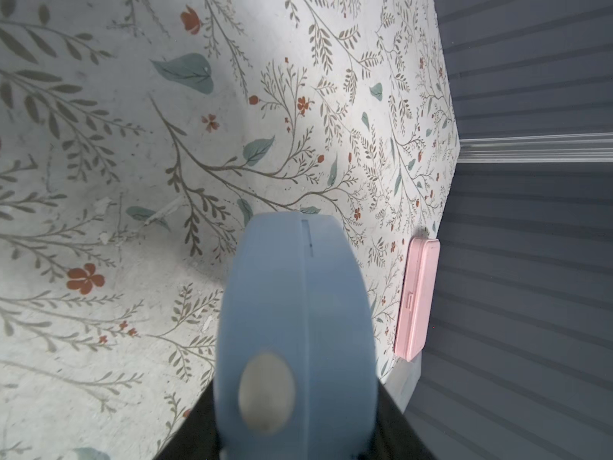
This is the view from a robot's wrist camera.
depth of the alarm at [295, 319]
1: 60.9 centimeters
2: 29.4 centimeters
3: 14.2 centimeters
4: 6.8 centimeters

4

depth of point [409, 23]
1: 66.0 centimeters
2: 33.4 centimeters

2

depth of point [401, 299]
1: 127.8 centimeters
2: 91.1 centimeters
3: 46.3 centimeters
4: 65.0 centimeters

3

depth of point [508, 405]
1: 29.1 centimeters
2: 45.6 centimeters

2

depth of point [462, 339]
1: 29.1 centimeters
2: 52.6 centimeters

2

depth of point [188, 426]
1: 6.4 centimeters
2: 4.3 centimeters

1

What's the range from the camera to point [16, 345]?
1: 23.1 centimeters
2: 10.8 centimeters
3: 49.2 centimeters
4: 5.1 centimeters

2

